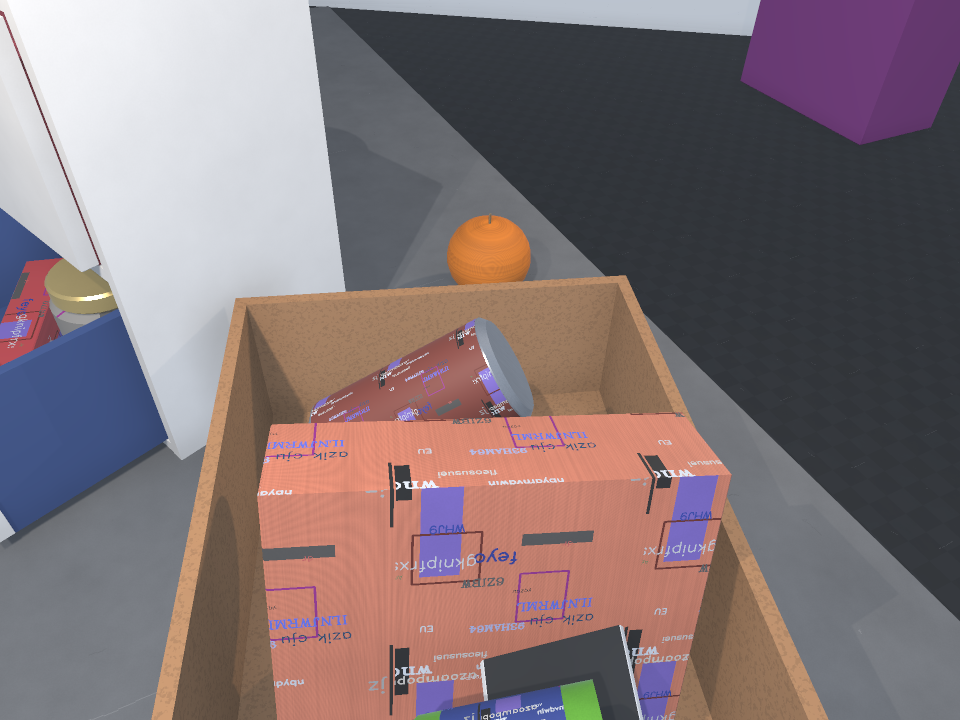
distance from the point at (844, 355) to the box @ (479, 553) is roughly 153.1 centimetres
From the lens, the box @ (479, 553) is about 35.7 centimetres away.
The image puts the point at (652, 375) at a depth of 51.5 centimetres.
From the viewpoint of this photo, the point at (415, 638) is 37.4 centimetres away.
The range from the camera to the point at (279, 489) is 32.9 centimetres.
Seen from the camera, of the point at (305, 541) and the point at (269, 274) the further one is the point at (269, 274).
In camera coordinates, the point at (27, 29) has a depth of 37.9 centimetres.
